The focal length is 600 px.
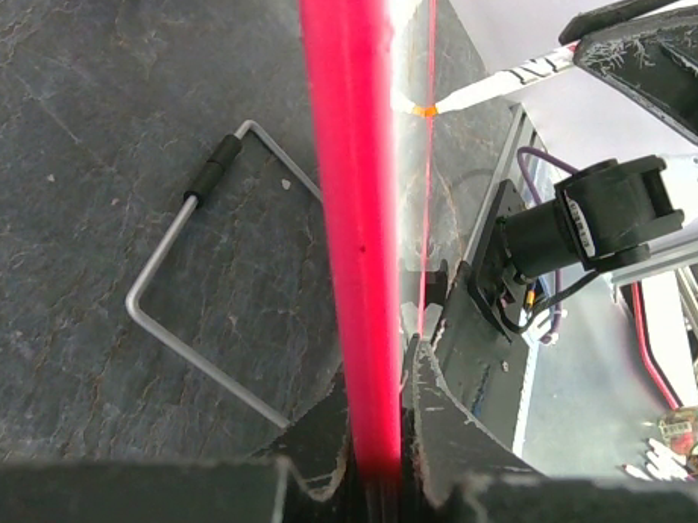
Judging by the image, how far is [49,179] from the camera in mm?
238

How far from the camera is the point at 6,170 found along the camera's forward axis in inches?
8.93

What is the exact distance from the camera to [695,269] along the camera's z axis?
1.49 meters

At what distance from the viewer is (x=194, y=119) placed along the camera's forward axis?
0.31 metres

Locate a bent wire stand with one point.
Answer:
(167, 243)

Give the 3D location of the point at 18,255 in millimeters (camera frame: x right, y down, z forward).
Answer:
(-117, -2, 220)

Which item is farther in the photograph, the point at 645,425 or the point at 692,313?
the point at 692,313

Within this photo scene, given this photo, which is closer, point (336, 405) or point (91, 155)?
point (336, 405)

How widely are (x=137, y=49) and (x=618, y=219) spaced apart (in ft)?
1.20

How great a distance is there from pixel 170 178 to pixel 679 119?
0.24 m

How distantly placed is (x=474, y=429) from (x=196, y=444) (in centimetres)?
18.5

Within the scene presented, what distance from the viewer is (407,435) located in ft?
0.28

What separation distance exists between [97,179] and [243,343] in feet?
0.31

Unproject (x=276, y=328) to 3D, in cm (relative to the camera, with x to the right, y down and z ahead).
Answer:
(-3.6, 3.4, 30.4)

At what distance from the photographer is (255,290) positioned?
0.990ft

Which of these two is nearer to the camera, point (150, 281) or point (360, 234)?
point (360, 234)

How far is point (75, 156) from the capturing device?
25.0 centimetres

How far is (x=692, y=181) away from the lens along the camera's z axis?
0.47 metres
